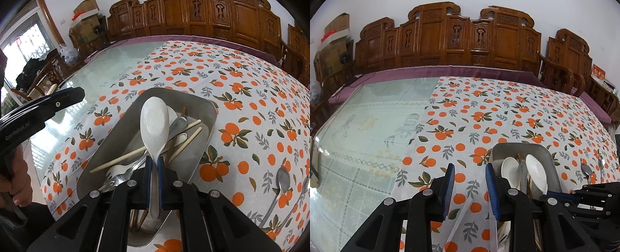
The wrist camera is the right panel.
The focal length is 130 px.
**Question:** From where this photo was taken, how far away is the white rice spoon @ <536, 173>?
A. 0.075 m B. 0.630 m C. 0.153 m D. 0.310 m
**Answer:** C.

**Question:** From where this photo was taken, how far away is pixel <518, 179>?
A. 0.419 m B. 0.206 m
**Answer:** B.

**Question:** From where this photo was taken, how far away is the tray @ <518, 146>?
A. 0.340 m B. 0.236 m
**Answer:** B.

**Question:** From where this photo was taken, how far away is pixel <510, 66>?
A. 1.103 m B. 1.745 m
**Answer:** A.

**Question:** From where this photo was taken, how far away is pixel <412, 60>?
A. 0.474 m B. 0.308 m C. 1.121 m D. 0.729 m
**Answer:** C.

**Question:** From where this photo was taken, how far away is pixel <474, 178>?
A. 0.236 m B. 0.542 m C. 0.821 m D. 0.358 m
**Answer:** A.

